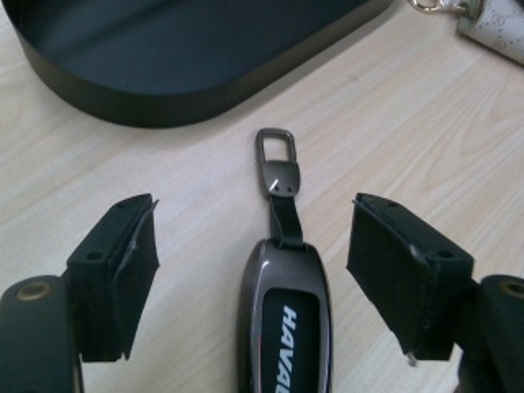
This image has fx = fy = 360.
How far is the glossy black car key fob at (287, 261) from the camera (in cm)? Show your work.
Physical size ~ 3.2 cm
Opposite edges: (248, 261), (320, 261)
Size in the image = 320 - 248 = 72 px
Depth = focal length * physical size / size in the image = 360 * 3.2 / 72 = 16.0 cm
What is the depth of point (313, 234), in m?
0.183
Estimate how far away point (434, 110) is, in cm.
22.9
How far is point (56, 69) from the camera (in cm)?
16.4
